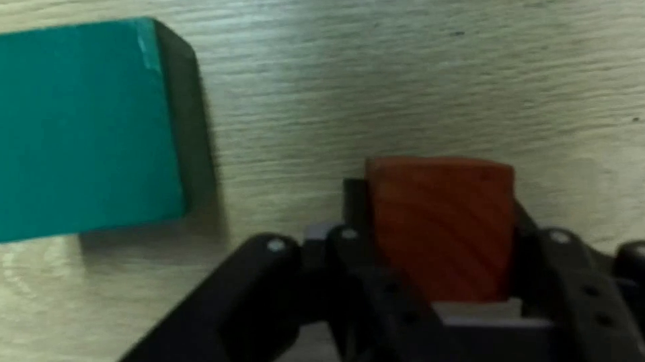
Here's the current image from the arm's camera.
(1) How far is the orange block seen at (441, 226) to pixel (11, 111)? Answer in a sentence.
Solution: The segment joining the orange block seen at (441, 226) and pixel (11, 111) has a length of 0.112 m.
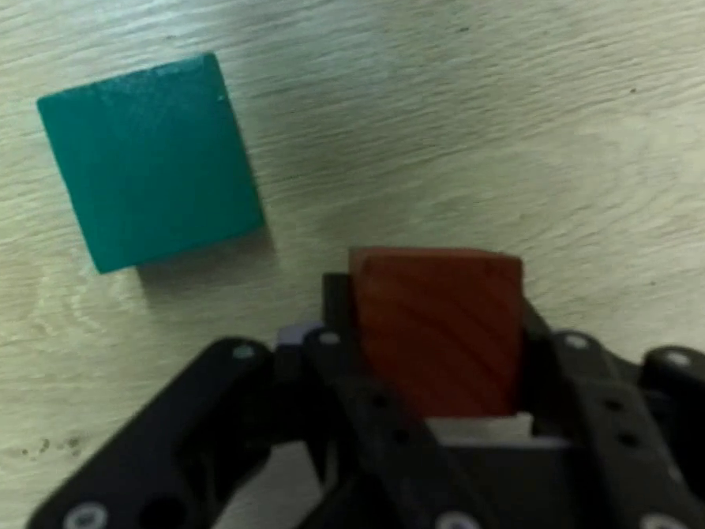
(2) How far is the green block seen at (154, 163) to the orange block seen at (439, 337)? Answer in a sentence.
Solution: The segment joining the green block seen at (154, 163) and the orange block seen at (439, 337) has a length of 0.088 m.
